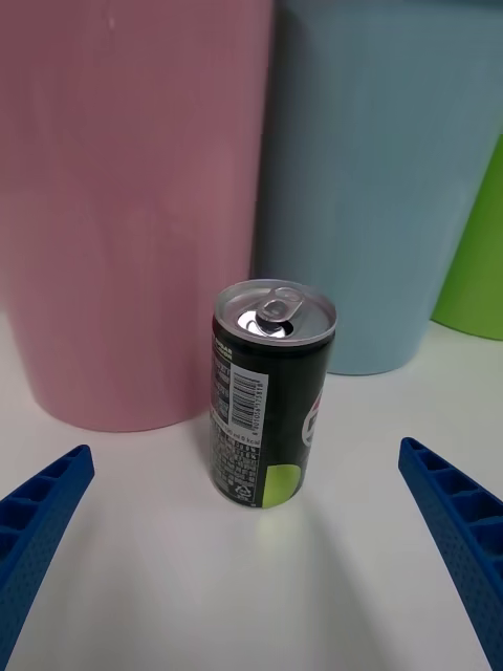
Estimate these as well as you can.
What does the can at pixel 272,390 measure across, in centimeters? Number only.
4.9

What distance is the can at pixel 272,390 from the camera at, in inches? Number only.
6.5

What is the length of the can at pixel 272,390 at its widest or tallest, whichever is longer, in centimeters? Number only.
11.3

